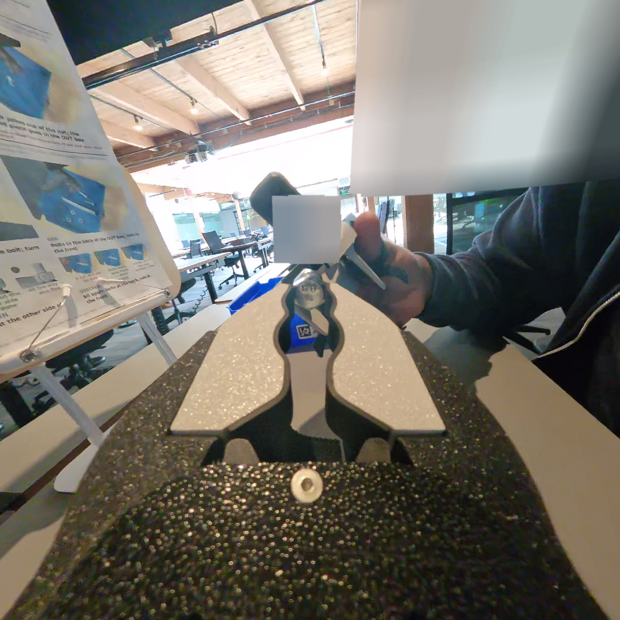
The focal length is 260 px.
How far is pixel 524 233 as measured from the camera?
1.092 feet

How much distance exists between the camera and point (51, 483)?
29.6cm

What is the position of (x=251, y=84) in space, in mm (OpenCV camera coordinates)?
(-1053, -4052, 4673)

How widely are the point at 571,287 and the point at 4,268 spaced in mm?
625

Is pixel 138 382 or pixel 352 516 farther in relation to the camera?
pixel 138 382

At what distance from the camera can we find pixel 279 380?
0.07 meters

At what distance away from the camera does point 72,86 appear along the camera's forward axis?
0.34m

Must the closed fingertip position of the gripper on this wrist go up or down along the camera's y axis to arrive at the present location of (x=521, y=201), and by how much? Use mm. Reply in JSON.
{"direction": "up", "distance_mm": 135}

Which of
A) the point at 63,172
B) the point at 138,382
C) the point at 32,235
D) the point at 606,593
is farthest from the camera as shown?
the point at 138,382

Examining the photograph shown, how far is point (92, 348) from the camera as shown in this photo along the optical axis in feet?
6.13

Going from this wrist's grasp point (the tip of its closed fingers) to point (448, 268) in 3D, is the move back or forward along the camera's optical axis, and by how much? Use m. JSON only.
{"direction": "forward", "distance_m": 0.192}

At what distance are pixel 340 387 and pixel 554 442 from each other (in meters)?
0.29

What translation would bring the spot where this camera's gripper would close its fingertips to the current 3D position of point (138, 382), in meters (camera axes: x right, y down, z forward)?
(-0.320, 0.147, 0.343)

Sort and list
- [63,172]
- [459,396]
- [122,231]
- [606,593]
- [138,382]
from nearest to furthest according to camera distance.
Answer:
[459,396] < [606,593] < [63,172] < [122,231] < [138,382]

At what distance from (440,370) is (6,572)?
1.240 feet

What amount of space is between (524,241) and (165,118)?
6.42 metres

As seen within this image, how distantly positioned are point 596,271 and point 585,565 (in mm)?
249

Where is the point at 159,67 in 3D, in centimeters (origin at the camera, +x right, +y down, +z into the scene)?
(-215.1, -347.1, 371.5)

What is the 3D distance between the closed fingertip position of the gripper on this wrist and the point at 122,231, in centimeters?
37.7

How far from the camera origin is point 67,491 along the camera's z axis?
27.6cm

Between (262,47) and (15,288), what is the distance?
519.5cm

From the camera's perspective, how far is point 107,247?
1.171ft

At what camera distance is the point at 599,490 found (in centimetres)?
19.6

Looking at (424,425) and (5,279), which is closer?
(424,425)

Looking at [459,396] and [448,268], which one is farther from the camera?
[448,268]

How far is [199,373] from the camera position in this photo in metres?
0.08

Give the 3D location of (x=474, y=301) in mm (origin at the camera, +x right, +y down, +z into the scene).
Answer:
(218, -11, 346)
